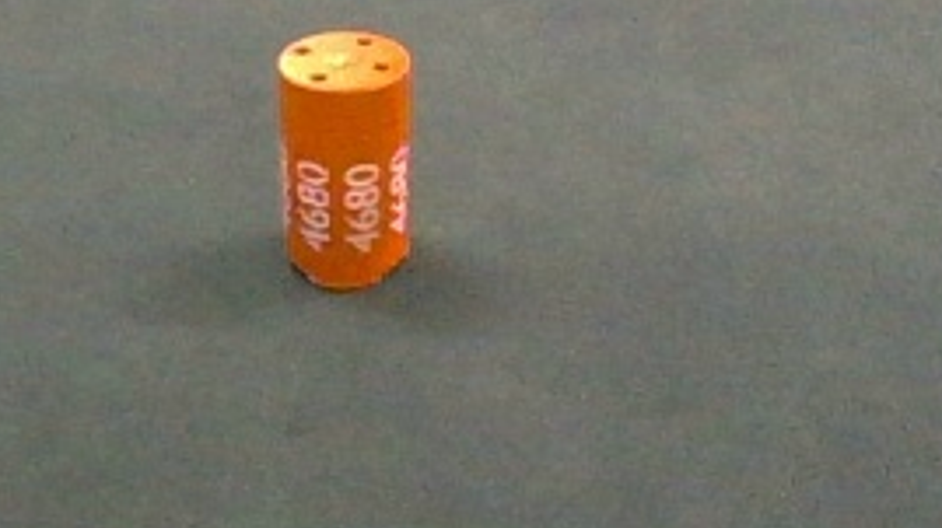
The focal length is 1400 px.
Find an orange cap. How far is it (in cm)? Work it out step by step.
Pixel: (344, 82)
Edges: (346, 33), (346, 288)
Apparent size = 288 − 33 = 255 px
Physical size ≈ 9.0 cm
Depth = focal length × physical size ÷ apparent size = 1400 × 9.0 ÷ 255 = 49.4 cm
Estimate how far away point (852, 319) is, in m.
0.487
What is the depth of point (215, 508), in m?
0.405
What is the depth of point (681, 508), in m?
0.406
